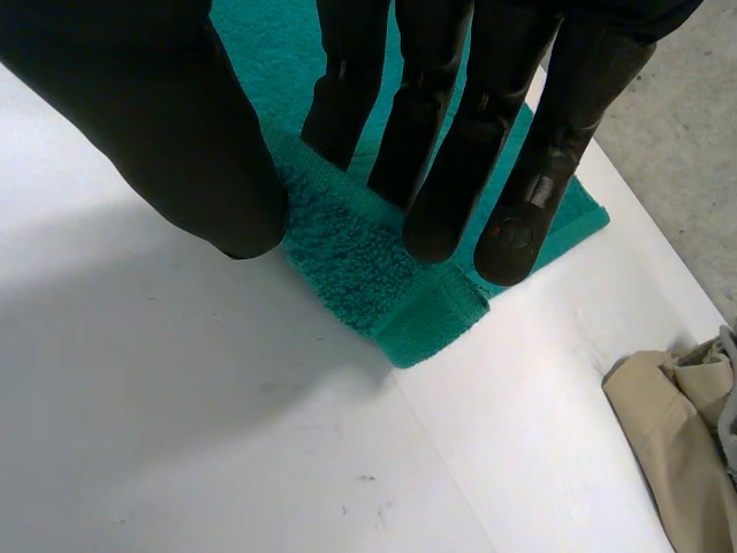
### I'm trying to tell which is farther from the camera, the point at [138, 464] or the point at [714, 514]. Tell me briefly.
The point at [714, 514] is deeper.

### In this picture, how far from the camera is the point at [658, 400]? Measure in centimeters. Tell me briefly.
Somewhere near 25.7 centimeters.

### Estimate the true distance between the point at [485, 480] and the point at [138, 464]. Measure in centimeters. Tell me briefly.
Somewhere around 12.9 centimeters.

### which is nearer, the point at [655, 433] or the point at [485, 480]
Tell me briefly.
I'd say the point at [485, 480].

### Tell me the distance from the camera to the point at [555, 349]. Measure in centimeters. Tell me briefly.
Roughly 25.9 centimeters.

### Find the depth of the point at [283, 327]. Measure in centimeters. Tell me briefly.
Roughly 15.8 centimeters from the viewpoint.

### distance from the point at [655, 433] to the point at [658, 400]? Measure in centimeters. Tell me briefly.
Somewhere around 2.0 centimeters.

